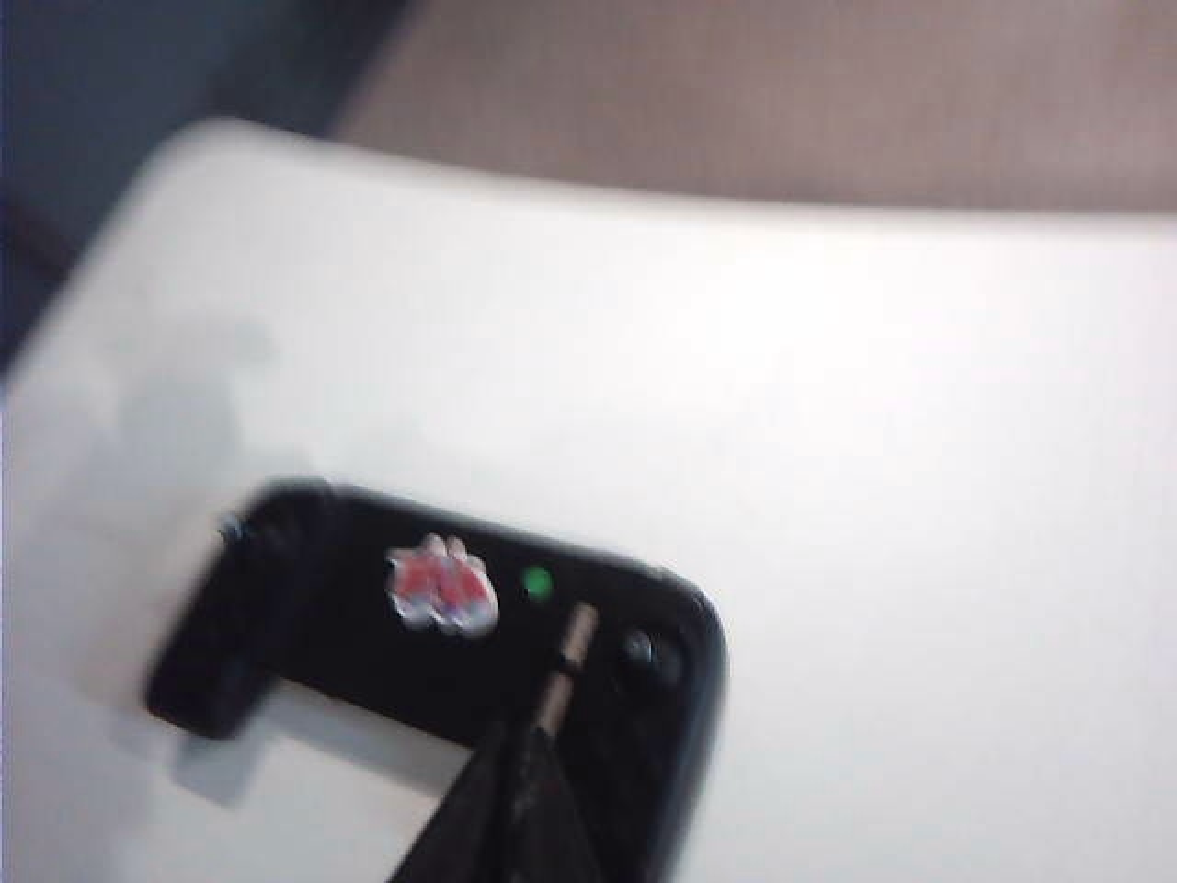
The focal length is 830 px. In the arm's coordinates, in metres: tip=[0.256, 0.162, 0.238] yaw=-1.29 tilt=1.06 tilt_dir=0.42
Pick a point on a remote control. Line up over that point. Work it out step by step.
Remote control: pixel (366, 644)
Going straight down, the gripper lands at: (733, 853)
Error right in the image ≈ -0.134 m
Error up in the image ≈ 0.068 m
Image right, in the arm's axes = (cos(yaw), sin(yaw)) = (cos(-1.29), sin(-1.29)) = (0.277, -0.961)
Image up, in the arm's axes = (-sin(yaw), cos(yaw)) = (0.961, 0.277)
Move = error right * image right + error up * image up = -0.134 * (0.277, -0.961) + 0.068 * (0.961, 0.277) = (0.028, 0.148) m
New position = tip + move = (0.256, 0.162) + (0.028, 0.148) = (0.284, 0.310) m
Distance to move = sqrt(0.028^2 + 0.148^2) = 0.151 m
Already lined up (within 0.02 m)? 0.151 >= 0.02, so no
